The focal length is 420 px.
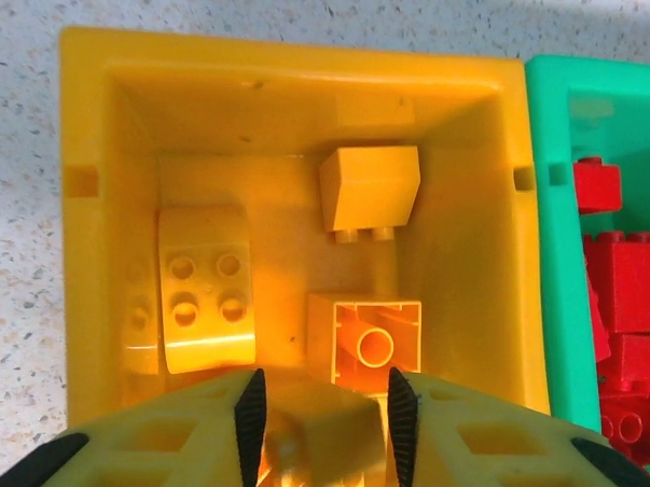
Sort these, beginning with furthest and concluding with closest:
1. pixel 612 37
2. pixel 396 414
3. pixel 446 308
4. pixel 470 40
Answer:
pixel 612 37
pixel 470 40
pixel 446 308
pixel 396 414

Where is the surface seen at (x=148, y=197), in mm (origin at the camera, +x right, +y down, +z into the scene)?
(-58, -15, 137)

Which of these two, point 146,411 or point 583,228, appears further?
point 583,228

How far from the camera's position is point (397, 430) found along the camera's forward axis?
0.092 m

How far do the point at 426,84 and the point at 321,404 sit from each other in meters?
0.087

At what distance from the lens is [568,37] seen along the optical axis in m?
0.218

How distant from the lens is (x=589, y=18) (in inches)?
8.72

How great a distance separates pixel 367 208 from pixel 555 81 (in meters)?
0.073

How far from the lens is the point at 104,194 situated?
9.0 cm

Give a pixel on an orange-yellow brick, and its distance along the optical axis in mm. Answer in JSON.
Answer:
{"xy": [320, 433], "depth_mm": 92}

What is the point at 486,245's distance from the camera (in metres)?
0.125

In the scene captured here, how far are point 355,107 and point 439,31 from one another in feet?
0.361

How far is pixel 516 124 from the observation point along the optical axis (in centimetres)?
11.7

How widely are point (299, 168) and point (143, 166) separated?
0.065m

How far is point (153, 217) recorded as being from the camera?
14.7cm

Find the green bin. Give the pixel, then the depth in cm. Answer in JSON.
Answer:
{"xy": [554, 250], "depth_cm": 11.6}

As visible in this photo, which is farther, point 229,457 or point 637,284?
point 637,284

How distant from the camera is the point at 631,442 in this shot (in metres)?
0.181

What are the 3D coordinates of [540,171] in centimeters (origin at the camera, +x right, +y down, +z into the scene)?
(6.0, -2.0, 11.7)
